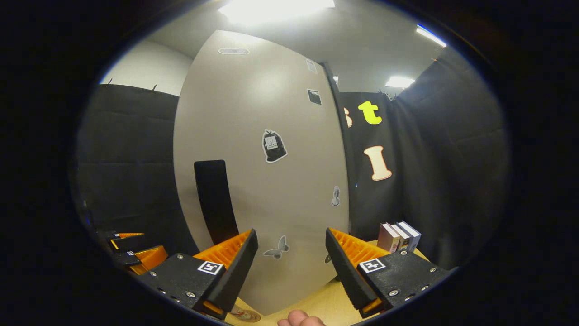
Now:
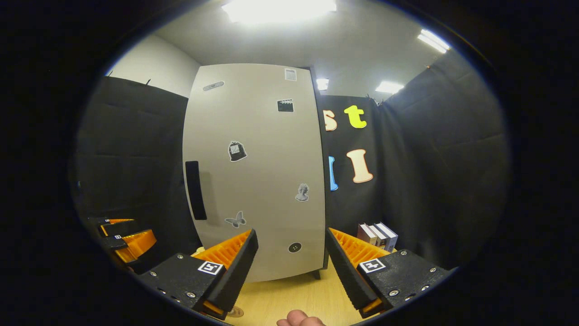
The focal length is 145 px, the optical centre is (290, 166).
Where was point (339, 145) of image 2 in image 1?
[355, 142]
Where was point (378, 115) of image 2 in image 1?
[393, 110]
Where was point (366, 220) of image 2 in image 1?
[386, 219]
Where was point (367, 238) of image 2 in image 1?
[390, 238]
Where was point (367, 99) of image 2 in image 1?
[380, 95]
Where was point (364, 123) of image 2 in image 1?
[379, 119]
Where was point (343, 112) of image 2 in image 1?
[357, 108]
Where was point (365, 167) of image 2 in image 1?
[383, 164]
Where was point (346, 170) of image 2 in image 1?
[364, 167]
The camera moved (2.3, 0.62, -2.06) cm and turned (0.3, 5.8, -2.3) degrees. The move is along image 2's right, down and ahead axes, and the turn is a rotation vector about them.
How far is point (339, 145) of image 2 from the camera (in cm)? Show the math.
Match in image 1: (355, 142)
Lens distortion: too large to triangulate
Depth: about 100.7 cm
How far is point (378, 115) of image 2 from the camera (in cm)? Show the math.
Match in image 1: (393, 110)
Lens distortion: too large to triangulate
Depth: about 106.0 cm
